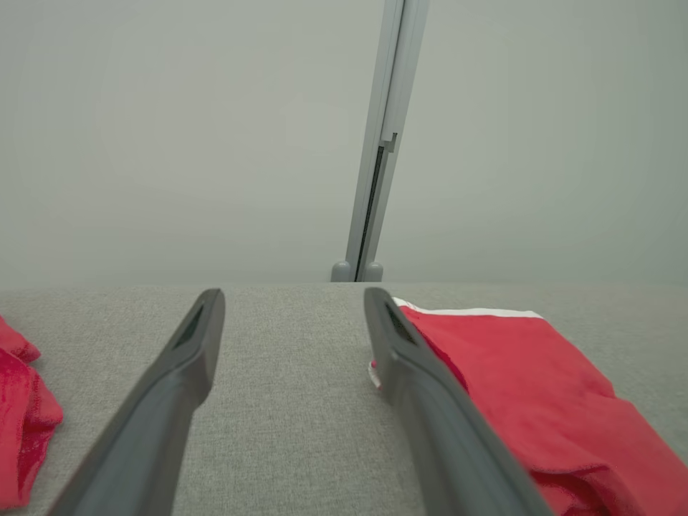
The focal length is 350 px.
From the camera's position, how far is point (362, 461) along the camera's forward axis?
0.207m

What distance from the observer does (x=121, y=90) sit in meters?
0.533

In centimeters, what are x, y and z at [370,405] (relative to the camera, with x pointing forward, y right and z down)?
(24.6, 1.9, 10.4)

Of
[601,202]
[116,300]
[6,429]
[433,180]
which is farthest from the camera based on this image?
[601,202]

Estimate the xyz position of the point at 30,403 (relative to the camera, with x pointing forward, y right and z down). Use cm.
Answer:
(17.1, -17.5, 8.2)

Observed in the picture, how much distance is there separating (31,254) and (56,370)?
536 mm

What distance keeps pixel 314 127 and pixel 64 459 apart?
0.587 metres

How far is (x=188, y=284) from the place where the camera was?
703mm

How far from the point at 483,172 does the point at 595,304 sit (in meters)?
0.365

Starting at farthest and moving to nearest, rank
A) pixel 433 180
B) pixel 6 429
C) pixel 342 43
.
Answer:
pixel 433 180
pixel 342 43
pixel 6 429

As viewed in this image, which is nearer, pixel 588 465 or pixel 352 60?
pixel 588 465

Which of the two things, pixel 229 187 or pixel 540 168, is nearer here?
pixel 229 187

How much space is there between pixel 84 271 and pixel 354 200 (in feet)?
1.819

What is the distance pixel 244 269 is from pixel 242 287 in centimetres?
33.7

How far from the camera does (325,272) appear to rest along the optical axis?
770 millimetres

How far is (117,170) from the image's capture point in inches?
22.79

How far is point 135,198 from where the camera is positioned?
1.988 ft

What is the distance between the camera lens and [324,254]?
29.52 inches

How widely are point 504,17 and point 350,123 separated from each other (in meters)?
0.307

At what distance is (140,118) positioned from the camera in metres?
0.557

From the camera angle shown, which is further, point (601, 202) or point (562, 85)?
point (601, 202)

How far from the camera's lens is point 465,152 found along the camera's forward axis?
72.1 centimetres

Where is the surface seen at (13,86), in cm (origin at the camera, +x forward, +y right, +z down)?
(48.8, -51.3, -27.1)
